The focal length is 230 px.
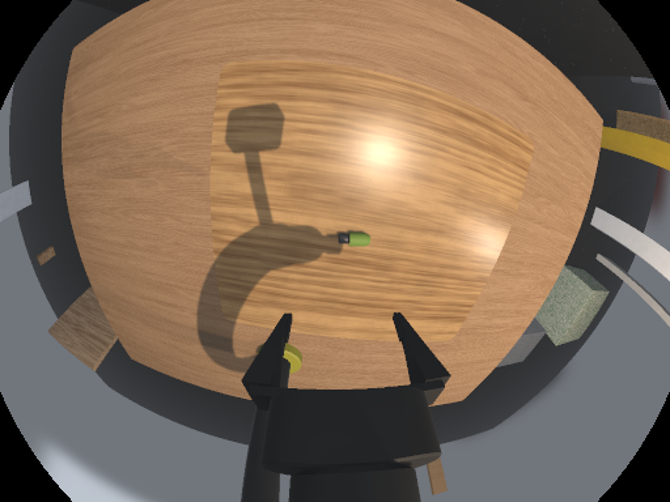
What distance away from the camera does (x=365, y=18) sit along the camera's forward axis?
0.540 ft

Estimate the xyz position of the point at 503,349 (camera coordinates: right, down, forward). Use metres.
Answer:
(0.449, 0.264, 0.446)

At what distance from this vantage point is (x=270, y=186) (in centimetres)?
26.3

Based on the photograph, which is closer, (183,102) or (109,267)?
(183,102)

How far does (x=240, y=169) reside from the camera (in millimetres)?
252

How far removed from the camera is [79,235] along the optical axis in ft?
0.921

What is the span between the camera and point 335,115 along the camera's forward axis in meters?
0.226

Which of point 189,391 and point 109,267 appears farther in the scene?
point 189,391

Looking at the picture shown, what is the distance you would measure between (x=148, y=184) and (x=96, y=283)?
0.386 m

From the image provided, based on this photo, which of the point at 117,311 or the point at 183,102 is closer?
the point at 183,102

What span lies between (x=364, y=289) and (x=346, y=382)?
27.7 centimetres

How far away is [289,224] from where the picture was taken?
0.941 ft

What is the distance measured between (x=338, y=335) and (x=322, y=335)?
0.028 m

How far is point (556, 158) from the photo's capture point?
229mm

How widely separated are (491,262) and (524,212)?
10.3cm

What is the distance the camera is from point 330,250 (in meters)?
0.305

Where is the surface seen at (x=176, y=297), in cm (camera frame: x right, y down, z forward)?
(-30.0, 8.8, 34.7)
